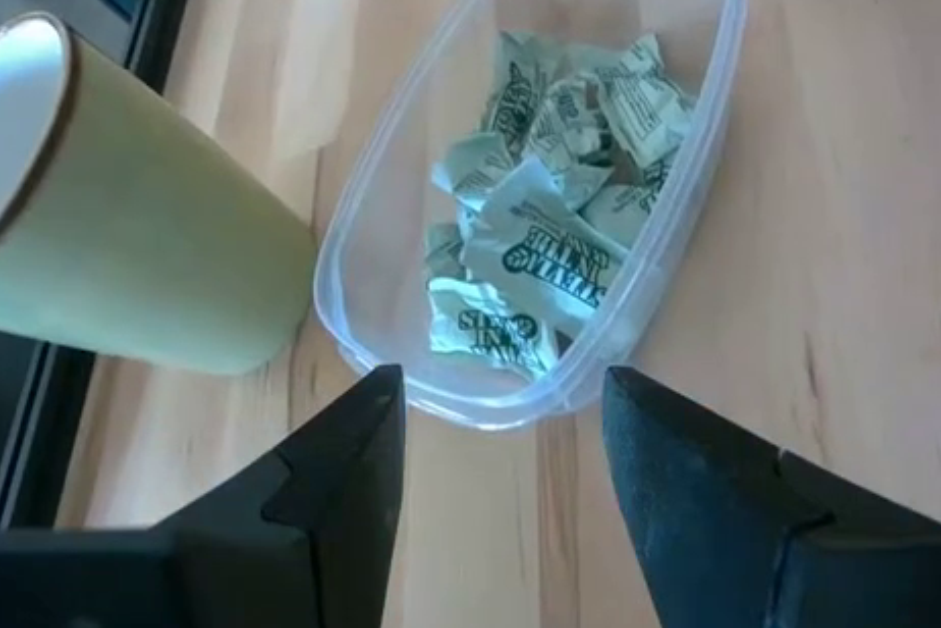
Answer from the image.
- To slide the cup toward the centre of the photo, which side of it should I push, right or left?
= left
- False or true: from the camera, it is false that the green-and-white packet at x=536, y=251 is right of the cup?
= false
